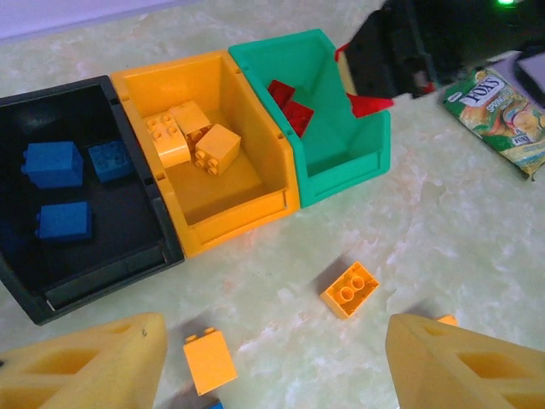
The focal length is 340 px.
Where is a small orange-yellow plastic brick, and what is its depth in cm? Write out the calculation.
Location: (218, 148)
Edge pixels: (201, 139), (232, 160)
Span in pixels = √((232 - 201)² + (160 - 139)²) = 37 px
Actual span ≈ 3.9 cm
Distance = focal length · actual span / span in pixels = 340 · 3.9 / 37 = 35.8 cm
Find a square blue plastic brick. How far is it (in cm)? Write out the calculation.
Location: (54, 165)
Edge pixels: (51, 142), (53, 188)
Span in pixels = √((53 - 51)² + (188 - 142)²) = 46 px
Actual span ≈ 4.4 cm
Distance = focal length · actual span / span in pixels = 340 · 4.4 / 46 = 32.5 cm
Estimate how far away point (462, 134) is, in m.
0.468
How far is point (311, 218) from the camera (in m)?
0.367
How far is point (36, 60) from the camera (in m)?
0.398
